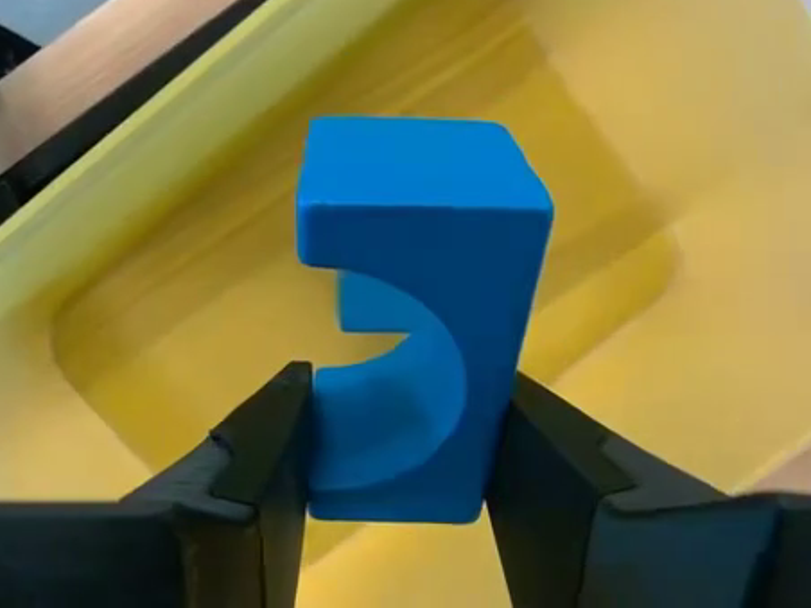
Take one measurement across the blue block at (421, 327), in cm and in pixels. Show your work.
Physical size ≈ 6.4 cm
Edges: (418, 520), (425, 120)
Apparent size = √((425 − 418)² + (520 − 120)²) = 400 px
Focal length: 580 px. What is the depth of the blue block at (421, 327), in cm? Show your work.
Distance = focal length × physical size ÷ apparent size = 580 × 6.4 ÷ 400 = 9.3 cm
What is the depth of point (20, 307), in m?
0.15
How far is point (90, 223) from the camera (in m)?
0.13
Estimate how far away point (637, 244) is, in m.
0.17
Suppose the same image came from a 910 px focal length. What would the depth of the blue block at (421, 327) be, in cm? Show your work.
Distance = focal length × physical size ÷ apparent size = 910 × 6.4 ÷ 400 = 14.6 cm
